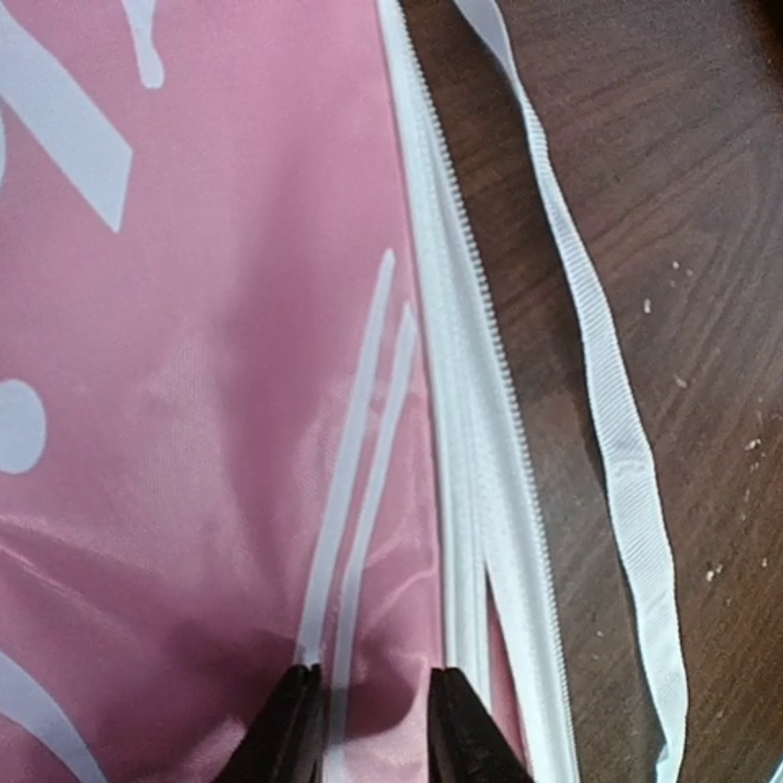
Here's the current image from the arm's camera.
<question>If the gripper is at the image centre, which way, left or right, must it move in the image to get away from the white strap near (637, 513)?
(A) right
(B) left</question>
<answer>(B)</answer>
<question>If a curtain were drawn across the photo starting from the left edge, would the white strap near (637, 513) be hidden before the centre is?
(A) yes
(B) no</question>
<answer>(B)</answer>
